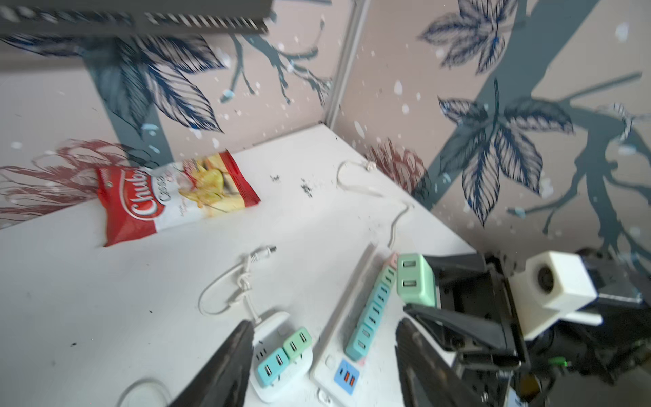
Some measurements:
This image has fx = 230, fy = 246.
Question: Sideways, where's the white socket block seen at [554, 300] compared to the fingertips? [cm]
Answer: 17.1 right

Question: If the end effector travels 10 cm straight along where it's pointed, does it stop short of the white socket block seen at [554, 300]? Yes or no?
Answer: No.

Question: Left of the end effector or right of it, where's the plug seen at [299, 341]?
Answer: left

Question: Side of the blue socket block seen at [347, 376] with respect to the end effector: left or right?
Answer: right

Question: Report the depth value at the blue socket block seen at [347, 376]. [cm] Just the number.
Answer: 36.7

Question: In the wrist camera, up or down from the end effector centerline, how far is the blue socket block seen at [347, 376]? [cm]
Answer: 31.6 down

Question: The plug seen at [299, 341]: how far in front of the fingers, along the direction the hand points? [cm] Just the number.
Answer: 15.3

